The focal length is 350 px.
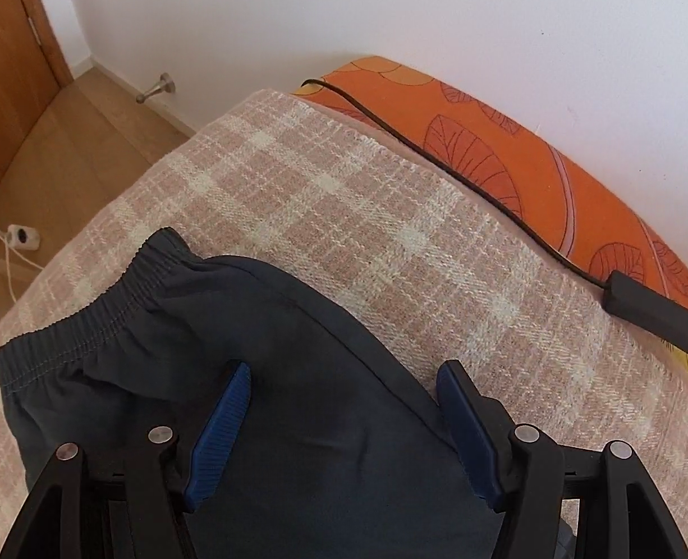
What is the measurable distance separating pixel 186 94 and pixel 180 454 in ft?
2.07

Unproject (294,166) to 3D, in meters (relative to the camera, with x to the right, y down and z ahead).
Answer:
(-0.024, -0.054, 0.159)

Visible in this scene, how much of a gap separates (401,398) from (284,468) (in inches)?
1.67

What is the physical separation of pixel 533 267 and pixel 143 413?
16.6 cm

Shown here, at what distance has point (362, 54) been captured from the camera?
0.787 feet

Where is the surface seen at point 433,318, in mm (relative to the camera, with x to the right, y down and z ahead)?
(34, 15, 128)

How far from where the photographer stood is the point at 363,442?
0.10 metres

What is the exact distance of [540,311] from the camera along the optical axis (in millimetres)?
129

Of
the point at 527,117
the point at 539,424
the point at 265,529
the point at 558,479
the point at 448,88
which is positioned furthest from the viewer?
the point at 448,88

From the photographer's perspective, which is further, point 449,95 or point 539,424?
point 449,95

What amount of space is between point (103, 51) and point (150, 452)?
1104mm

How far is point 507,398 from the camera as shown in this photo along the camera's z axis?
0.374ft

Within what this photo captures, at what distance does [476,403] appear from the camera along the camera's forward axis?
0.08m

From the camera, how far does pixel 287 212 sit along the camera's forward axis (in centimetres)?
14.7

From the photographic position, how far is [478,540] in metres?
0.09

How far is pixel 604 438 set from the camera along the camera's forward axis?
10.4cm

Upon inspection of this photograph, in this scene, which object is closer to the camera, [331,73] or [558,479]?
[558,479]

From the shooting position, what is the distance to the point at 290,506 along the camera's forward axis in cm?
8.8

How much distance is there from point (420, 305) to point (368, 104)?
0.442 ft

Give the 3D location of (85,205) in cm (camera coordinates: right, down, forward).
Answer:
(-54.7, -15.4, 56.7)

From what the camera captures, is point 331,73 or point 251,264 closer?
point 251,264

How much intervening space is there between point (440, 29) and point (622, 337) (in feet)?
0.70

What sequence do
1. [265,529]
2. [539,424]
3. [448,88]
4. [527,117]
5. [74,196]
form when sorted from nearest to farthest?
[265,529] < [539,424] < [527,117] < [448,88] < [74,196]
